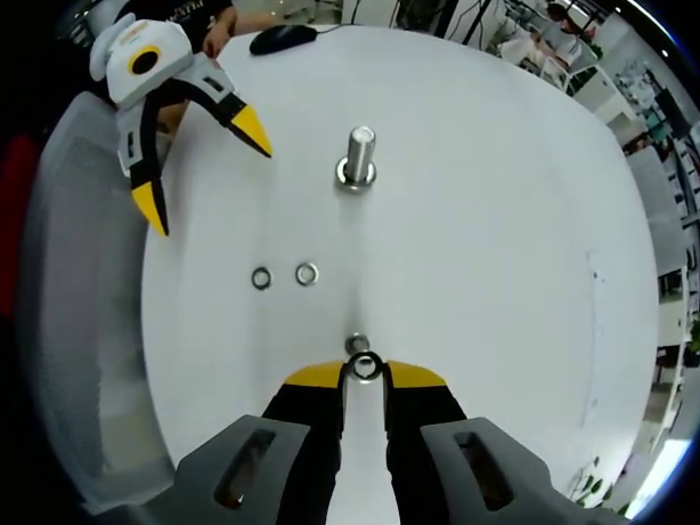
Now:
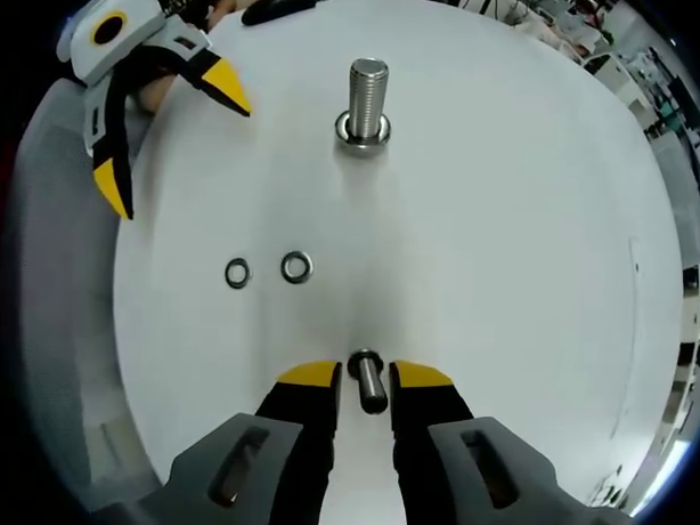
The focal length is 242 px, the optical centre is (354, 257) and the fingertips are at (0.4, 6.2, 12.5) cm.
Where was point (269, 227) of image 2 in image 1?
[285, 244]
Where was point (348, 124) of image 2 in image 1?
[345, 168]
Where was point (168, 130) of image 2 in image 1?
[190, 154]
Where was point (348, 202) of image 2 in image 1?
[343, 228]
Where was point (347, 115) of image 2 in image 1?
[344, 160]
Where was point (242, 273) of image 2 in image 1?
[265, 278]
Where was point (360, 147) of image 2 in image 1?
[353, 188]
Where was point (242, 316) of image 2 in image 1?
[260, 315]
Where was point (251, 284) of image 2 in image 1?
[272, 286]
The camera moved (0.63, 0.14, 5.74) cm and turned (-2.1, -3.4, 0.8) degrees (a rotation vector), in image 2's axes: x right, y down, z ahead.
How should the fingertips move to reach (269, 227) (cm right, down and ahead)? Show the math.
Match in image 1: (285, 244)
Lens distortion: small
Corrected for the turn = (285, 244) rotated by (2.1, 3.4, -0.8) degrees = (300, 236)
Parallax in x = 300 − 269 = 31 px
Pixels from centre = 300 − 354 = -54 px
Depth = (focal length × move right − pixels from centre × move ahead) / parallax = (242 × 0.63 − (-54) × 5.74) / 31 = (152.46 − (-309.96)) / 31 = 462.42 / 31 = 14.9 cm
Right of the camera ≈ -5.5 cm
Down from the camera ≈ -2.0 cm
Offset = (right, down, depth) − fingertips = (-5.5, -2.0, 14.9) − (0.4, 6.2, 12.5) = (-5.9, -8.2, 2.4) cm
Between the fingers? no
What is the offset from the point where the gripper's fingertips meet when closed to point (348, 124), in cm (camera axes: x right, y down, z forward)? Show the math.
Match in image 1: (345, 168)
Lens distortion: too large to triangulate
Depth ≈ 13.8 cm
Right of the camera ≈ -0.4 cm
Down from the camera ≈ -8.5 cm
Offset = (right, down, depth) − fingertips = (-0.4, -8.5, 13.8) − (0.4, 6.2, 12.5) = (-0.8, -14.7, 1.3) cm
Between the fingers? no
